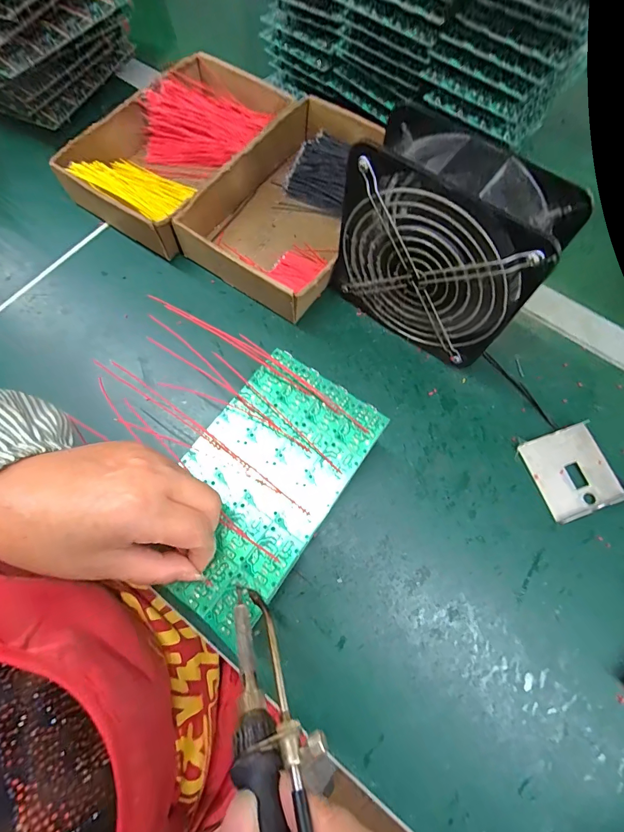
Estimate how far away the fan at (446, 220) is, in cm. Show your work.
Opposite edges: (350, 149), (553, 270)
Real span ~ 19.1 cm
Span in pixels = sqrt((553 - 350)**2 + (270 - 149)**2) = 236 px
Focal length ~ 380 px
Distance = focal length * real span / span in pixels = 380 * 19.1 / 236 = 30.8 cm
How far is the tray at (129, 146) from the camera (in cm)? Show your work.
Opposite edges: (222, 60), (102, 221)
Real span ~ 22.0 cm
Span in pixels = sqrt((222 - 102)**2 + (221 - 60)**2) = 201 px
Distance = focal length * real span / span in pixels = 380 * 22.0 / 201 = 41.6 cm
